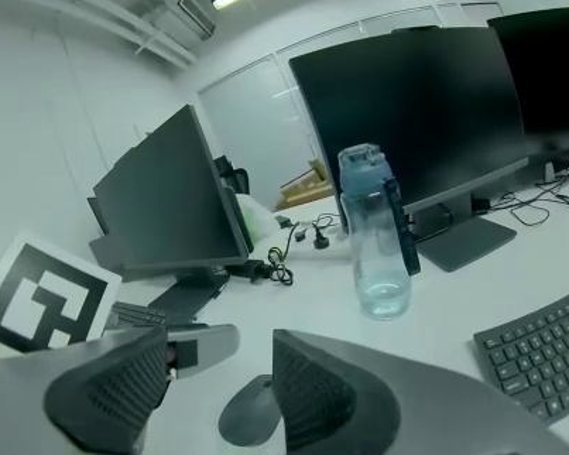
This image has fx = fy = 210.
**Question:** Checking: how far is the spot at pixel x=356, y=84 from my camera right now? (in m)
**Answer:** 0.33

**Question:** Distance from camera to the spot at pixel x=239, y=120: does it exceed 4 meters? (Y/N)
**Answer:** N

**Question:** Say which is nearer to the lens: the spot at pixel x=285, y=96 or the spot at pixel x=130, y=182.
**Answer:** spot at pixel x=130, y=182

**Question:** Give me the range from the camera to the spot at pixel x=69, y=296. (in m)
**Answer:** 0.07

**Question:** distance the spot at pixel x=69, y=296 and the spot at pixel x=356, y=84
(in m)
**Answer:** 0.45

**Question:** If I'm looking through this camera, how far away is the spot at pixel x=211, y=123? (in m)
**Answer:** 2.71

**Question:** From the camera's point of view, is the spot at pixel x=206, y=61 more than 5 meters away? (Y/N)
**Answer:** N

